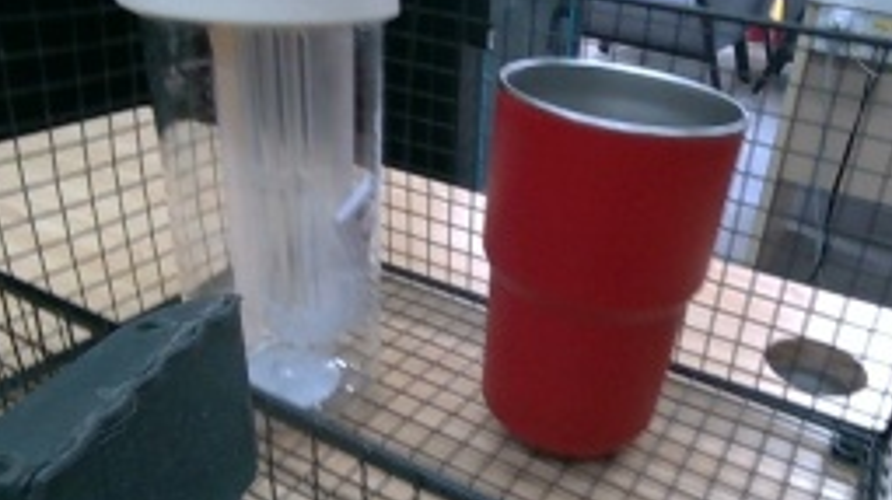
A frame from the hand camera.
Operator: Estimate the camera's range to the small round disc seen at (813, 365).
Robot: 37.9 centimeters
Operator: Compute the real length of the cup seen at (606, 256).
Robot: 15.0 centimeters
Operator: the cup seen at (606, 256) how wide
Robot: 7.5 centimeters
Operator: How far is the bottle seen at (271, 183) from where the picture was taken?
Robot: 24.0 centimeters
